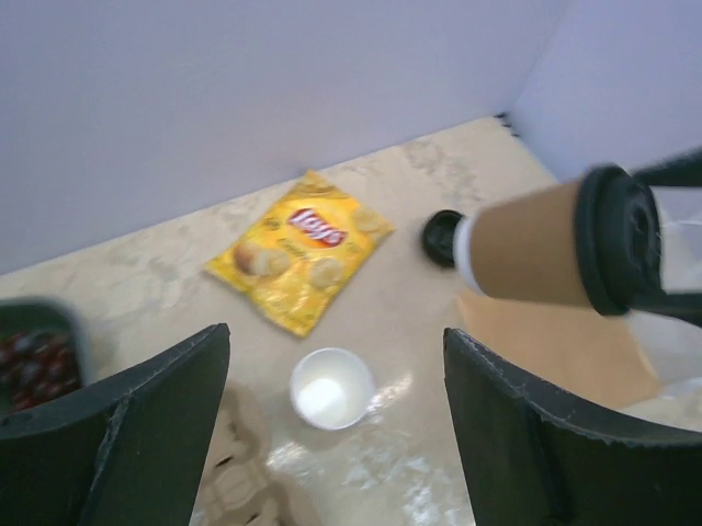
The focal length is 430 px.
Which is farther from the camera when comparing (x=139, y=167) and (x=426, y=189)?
(x=426, y=189)

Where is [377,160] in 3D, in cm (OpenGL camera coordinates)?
(3.5, 18.9, -76.3)

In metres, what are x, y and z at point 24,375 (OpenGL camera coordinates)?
(-0.341, -0.111, -0.432)

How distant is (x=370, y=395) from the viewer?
18.29 inches

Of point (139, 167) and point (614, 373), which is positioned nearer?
point (614, 373)

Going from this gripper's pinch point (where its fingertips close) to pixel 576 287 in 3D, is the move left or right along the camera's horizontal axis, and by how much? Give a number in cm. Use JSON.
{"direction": "right", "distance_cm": 12.3}

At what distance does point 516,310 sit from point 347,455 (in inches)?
10.69

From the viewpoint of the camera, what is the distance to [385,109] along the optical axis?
69.2 centimetres

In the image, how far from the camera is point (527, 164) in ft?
2.743

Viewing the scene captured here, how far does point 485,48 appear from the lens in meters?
0.705

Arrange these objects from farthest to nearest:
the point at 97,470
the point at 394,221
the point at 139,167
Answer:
the point at 394,221 > the point at 139,167 > the point at 97,470

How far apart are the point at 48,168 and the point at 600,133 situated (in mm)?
852

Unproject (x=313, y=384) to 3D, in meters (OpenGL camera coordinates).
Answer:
(-0.050, -0.131, -0.475)

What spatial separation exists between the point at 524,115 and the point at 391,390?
2.170 ft

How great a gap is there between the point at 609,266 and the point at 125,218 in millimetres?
578

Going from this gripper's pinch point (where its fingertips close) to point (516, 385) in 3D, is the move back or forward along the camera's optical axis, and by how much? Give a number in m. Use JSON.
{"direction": "back", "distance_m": 0.055}

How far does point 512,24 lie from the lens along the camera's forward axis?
27.11 inches

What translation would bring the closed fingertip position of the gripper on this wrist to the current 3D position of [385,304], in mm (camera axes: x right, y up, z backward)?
(48, -31, -478)

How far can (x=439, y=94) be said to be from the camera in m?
0.741

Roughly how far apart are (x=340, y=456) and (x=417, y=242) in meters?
0.342

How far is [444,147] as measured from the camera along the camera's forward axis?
815mm

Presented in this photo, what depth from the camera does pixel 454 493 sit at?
517 mm

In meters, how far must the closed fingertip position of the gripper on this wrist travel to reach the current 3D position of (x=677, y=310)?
0.179

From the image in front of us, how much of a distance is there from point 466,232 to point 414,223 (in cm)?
42.7

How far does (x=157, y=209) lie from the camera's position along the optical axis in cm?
59.8

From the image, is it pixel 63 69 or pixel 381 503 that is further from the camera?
pixel 381 503

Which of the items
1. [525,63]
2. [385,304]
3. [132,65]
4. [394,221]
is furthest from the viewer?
[525,63]
